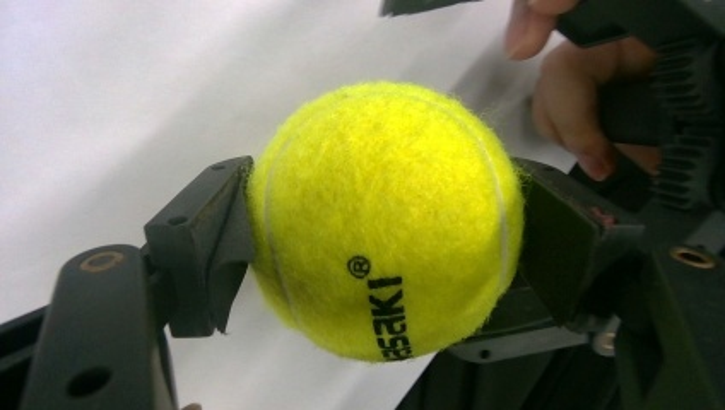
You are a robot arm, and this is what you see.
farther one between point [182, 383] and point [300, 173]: Point [182, 383]
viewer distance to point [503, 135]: 19.8 centimeters
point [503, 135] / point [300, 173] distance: 16.1 centimeters
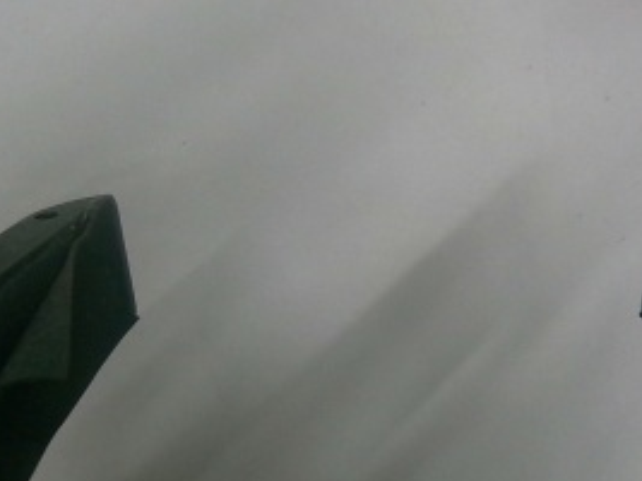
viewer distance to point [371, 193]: 12.5 centimeters
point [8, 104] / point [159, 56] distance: 3.3 centimeters
